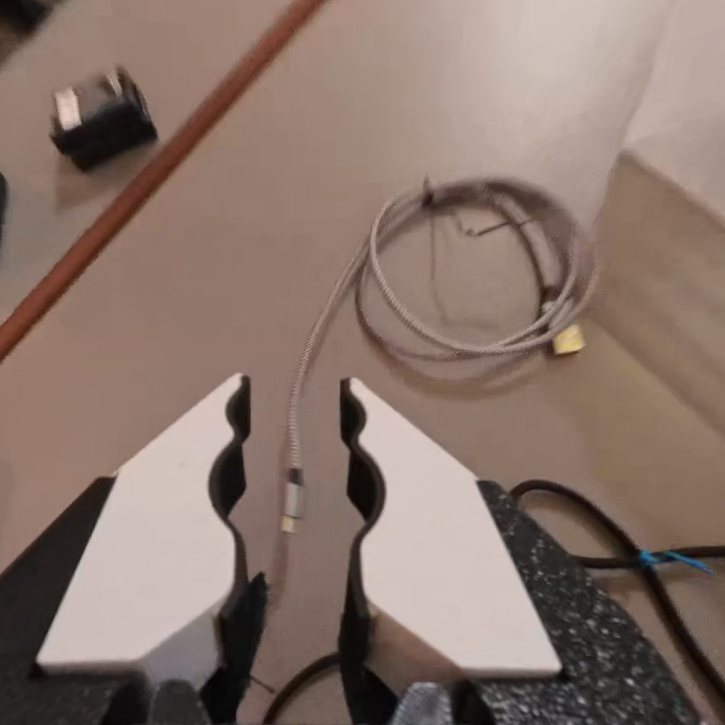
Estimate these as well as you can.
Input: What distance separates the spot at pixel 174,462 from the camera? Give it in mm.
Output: Depth: 91 millimeters.
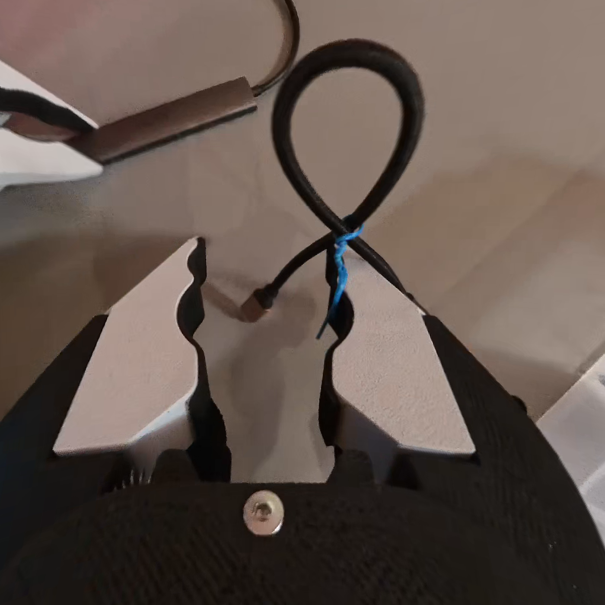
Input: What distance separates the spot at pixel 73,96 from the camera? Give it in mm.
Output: Depth: 194 millimeters.
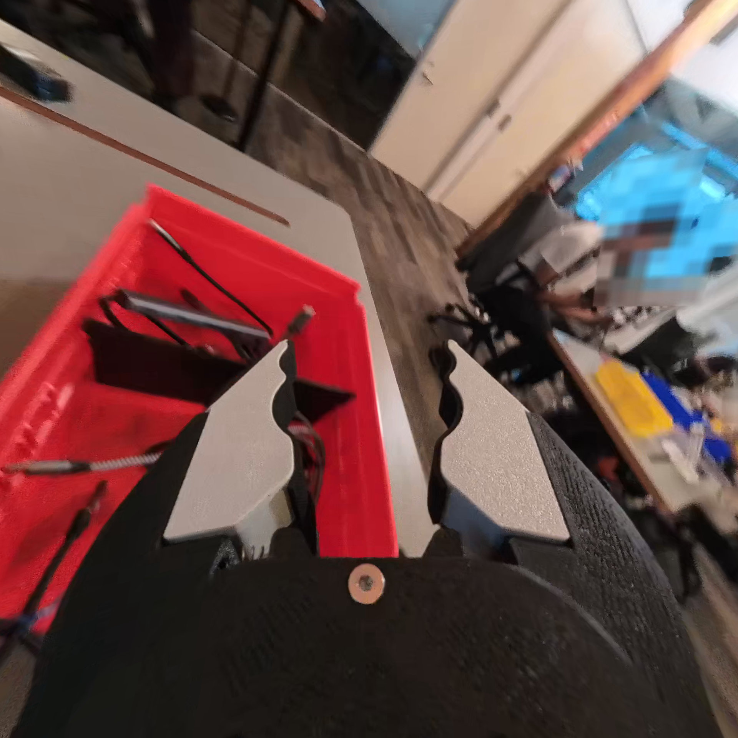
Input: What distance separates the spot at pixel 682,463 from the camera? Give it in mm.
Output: Depth: 1334 millimeters.
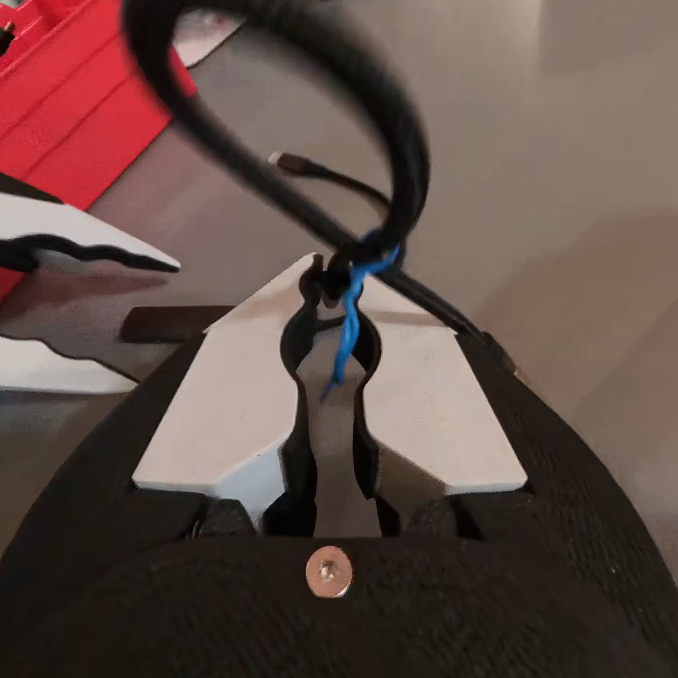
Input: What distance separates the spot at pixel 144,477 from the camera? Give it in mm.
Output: Depth: 68 millimeters.
